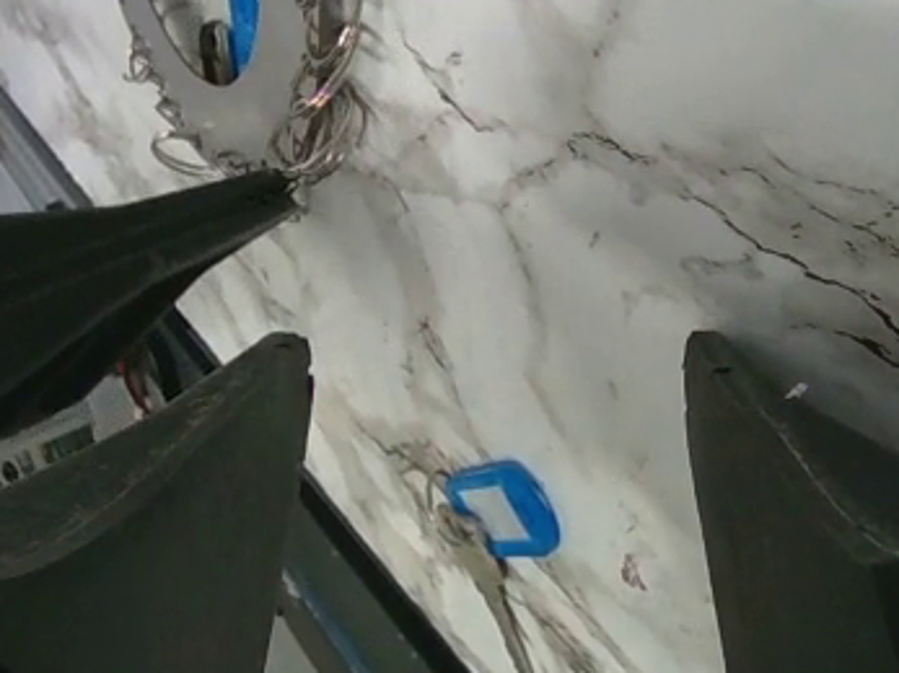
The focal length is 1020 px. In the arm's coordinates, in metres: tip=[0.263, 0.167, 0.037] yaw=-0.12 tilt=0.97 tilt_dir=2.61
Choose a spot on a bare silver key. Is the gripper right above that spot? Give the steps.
Bare silver key: pixel (467, 537)
Where the gripper would land: (628, 290)
Offset right in the image ≈ -0.056 m
Offset up in the image ≈ -0.105 m
Image right, in the arm's axes = (cos(yaw), sin(yaw)) = (cos(-0.12), sin(-0.12)) = (0.993, -0.120)
Image up, in the arm's axes = (-sin(yaw), cos(yaw)) = (0.120, 0.993)
Move = offset right × image right + offset up × image up = -0.056 × (0.993, -0.120) + (-0.105) × (0.120, 0.993) = (-0.068, -0.098) m
Goal = tip + move = (0.263, 0.167) + (-0.068, -0.098) = (0.195, 0.069) m
Length of the move = √((-0.068)² + (-0.098)²) = 0.119 m
Lined up (within 0.02 m)? 0.119 ≥ 0.02, so no
